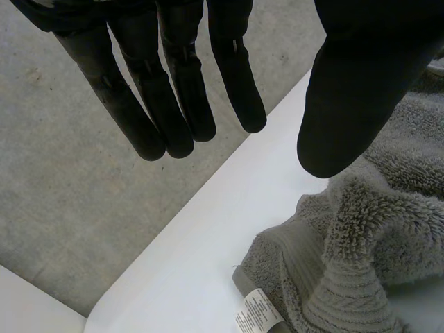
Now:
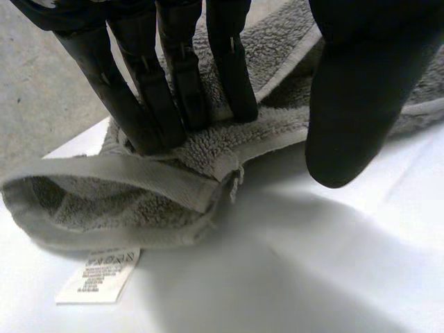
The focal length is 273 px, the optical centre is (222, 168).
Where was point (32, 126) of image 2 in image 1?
[173, 184]
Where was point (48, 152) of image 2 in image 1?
[186, 202]
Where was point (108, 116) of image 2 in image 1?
[223, 164]
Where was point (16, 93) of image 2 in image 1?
[160, 163]
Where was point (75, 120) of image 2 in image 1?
[200, 172]
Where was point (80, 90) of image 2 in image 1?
[200, 149]
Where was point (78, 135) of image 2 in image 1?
[204, 184]
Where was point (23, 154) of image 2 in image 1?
[170, 207]
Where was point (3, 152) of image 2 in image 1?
[158, 208]
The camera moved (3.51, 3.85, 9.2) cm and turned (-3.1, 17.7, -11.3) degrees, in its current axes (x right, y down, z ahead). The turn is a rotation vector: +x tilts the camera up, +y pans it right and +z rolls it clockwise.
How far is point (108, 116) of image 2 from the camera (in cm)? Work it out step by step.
In image 1: (223, 164)
Lens distortion: small
Without the rotation = (223, 164) rotated by (3.1, -17.7, 11.3) degrees = (139, 140)
Parallax in x = 139 - 108 = 31 px
Pixels from centre = 139 - 222 = -83 px
Depth = (focal length * move right - pixels from centre * move ahead) / parallax = (273 * 3.51 - (-83) * 9.2) / 31 = (958.23 - (-763.6)) / 31 = 1721.83 / 31 = 55.5 cm
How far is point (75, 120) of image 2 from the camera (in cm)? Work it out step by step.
In image 1: (200, 172)
Lens distortion: small
Without the rotation = (200, 172) rotated by (3.1, -17.7, 11.3) degrees = (112, 143)
Parallax in x = 112 - 75 = 37 px
Pixels from centre = 112 - 222 = -110 px
Depth = (focal length * move right - pixels from centre * move ahead) / parallax = (273 * 3.51 - (-110) * 9.2) / 37 = (958.23 - (-1012)) / 37 = 1970.23 / 37 = 53.2 cm
